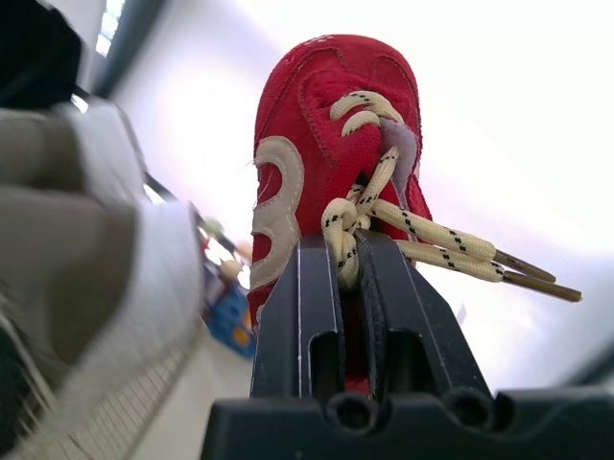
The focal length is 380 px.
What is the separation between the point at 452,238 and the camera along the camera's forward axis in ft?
0.311

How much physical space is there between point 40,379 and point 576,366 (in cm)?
99.7

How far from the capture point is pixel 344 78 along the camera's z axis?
11.8 cm

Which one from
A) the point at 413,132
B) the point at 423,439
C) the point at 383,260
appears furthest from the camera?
the point at 413,132

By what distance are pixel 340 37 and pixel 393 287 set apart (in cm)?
9.1

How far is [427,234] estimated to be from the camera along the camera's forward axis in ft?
0.317

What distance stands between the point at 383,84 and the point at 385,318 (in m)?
0.087

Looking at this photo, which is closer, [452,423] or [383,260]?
[452,423]

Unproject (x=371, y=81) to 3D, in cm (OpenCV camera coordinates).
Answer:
(2.0, -4.8, 12.1)

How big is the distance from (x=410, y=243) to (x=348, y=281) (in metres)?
0.021

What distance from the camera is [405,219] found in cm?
10.0

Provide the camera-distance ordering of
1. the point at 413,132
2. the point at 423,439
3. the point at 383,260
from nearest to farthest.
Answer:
the point at 423,439
the point at 383,260
the point at 413,132

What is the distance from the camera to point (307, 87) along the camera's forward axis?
11.7 cm

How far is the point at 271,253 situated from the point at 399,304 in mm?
52

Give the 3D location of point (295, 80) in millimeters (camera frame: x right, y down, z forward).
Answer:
(-4, -48, 120)

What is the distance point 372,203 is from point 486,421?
0.060 m

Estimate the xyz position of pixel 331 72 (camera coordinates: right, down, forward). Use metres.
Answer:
(0.007, -0.050, 0.119)

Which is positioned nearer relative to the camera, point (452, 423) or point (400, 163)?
point (452, 423)

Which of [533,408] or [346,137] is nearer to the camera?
[533,408]

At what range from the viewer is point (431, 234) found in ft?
0.315

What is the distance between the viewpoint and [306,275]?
76 millimetres

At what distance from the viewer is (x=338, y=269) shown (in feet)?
0.290

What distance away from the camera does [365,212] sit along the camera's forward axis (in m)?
0.103
